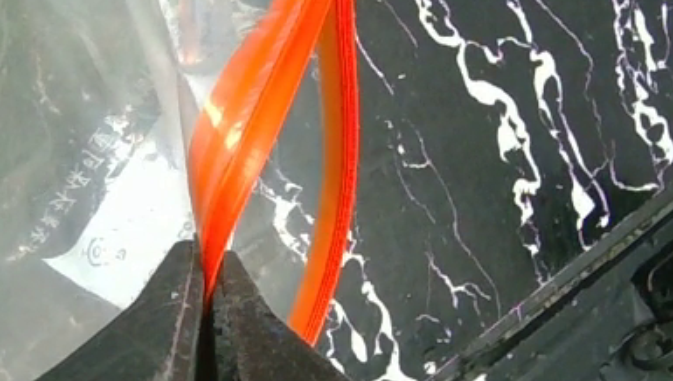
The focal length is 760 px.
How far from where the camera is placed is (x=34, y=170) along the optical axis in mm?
275

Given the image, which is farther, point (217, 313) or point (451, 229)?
point (451, 229)

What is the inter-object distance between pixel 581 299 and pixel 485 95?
12.5cm

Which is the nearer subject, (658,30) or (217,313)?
(217,313)

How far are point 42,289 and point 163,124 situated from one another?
0.081 metres

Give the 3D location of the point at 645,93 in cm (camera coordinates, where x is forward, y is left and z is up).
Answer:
(47.7, -18.0, 5.8)

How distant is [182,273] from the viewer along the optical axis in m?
0.123

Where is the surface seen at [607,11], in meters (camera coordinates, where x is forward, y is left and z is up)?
(0.465, -0.155, 0.105)

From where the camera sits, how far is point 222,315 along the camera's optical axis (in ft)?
0.342

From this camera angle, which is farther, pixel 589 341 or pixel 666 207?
pixel 666 207

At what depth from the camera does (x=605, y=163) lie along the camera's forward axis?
0.454 meters

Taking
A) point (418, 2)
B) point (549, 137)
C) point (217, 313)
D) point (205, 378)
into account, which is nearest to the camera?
point (205, 378)

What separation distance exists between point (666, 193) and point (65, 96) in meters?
0.359

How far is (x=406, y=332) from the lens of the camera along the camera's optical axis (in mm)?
371

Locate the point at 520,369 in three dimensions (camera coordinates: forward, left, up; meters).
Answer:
(0.410, -0.092, -0.092)

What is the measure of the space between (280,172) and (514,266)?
0.144m

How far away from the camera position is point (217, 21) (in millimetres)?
325

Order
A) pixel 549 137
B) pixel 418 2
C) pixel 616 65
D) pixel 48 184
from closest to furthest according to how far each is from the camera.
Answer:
pixel 48 184 < pixel 418 2 < pixel 549 137 < pixel 616 65

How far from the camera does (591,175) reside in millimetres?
447

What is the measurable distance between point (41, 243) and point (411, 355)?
7.30 inches

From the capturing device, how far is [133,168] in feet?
0.959

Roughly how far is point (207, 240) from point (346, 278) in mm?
237

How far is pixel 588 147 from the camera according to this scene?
0.447m
